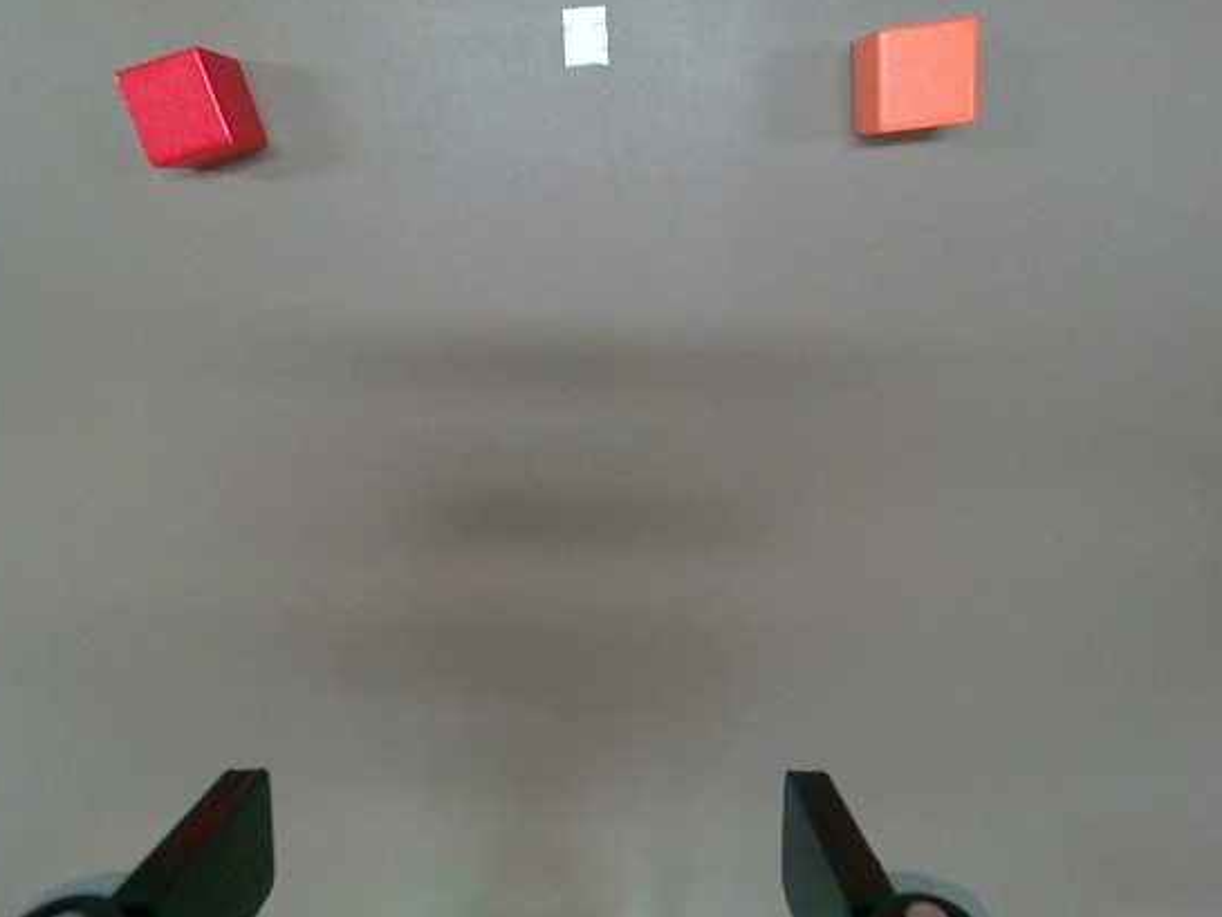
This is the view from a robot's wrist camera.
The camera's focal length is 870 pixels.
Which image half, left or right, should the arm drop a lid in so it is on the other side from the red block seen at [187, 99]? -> right
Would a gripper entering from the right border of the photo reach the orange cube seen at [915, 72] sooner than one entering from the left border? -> yes
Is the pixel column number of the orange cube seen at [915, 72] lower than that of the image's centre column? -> no
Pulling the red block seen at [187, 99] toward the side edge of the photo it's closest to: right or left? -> left
